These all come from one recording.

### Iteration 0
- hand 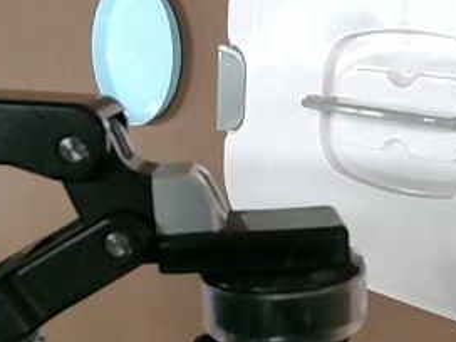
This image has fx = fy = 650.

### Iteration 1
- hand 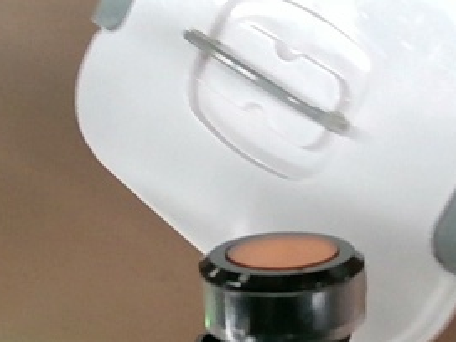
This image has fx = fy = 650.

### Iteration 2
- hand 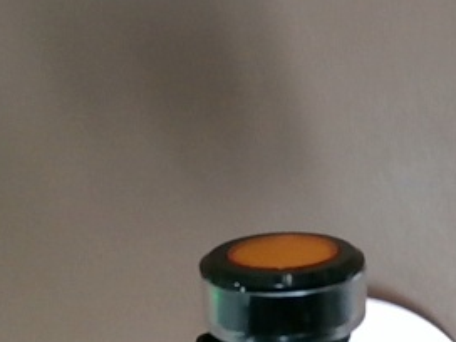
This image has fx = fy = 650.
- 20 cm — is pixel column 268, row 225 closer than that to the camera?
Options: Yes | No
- No
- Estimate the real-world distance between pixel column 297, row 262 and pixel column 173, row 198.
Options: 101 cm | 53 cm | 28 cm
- 28 cm
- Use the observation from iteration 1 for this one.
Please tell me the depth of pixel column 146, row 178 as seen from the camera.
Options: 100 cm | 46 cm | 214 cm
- 46 cm
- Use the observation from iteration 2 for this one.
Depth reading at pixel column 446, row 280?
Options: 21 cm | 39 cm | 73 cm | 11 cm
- 39 cm
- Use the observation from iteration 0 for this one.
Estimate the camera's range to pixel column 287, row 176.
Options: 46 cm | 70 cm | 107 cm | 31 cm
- 46 cm
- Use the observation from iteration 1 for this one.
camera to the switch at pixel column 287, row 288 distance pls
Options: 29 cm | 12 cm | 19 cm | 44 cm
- 12 cm
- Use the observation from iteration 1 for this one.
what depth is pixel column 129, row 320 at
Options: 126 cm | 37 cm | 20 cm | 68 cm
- 68 cm
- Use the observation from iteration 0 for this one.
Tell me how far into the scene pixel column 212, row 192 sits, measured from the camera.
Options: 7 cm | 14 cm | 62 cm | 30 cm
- 14 cm
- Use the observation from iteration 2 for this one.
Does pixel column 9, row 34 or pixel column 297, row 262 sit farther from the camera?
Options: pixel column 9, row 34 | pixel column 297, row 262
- pixel column 9, row 34
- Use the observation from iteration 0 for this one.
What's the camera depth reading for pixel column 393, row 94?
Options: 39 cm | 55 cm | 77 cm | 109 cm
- 39 cm
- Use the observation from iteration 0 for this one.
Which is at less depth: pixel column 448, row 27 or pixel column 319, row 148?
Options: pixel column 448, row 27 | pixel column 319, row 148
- pixel column 448, row 27
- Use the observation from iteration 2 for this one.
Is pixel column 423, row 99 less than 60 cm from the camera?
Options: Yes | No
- Yes
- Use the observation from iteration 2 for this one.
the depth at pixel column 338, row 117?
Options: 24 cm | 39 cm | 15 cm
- 39 cm
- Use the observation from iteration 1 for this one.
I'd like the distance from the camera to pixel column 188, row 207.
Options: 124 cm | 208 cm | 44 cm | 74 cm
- 44 cm
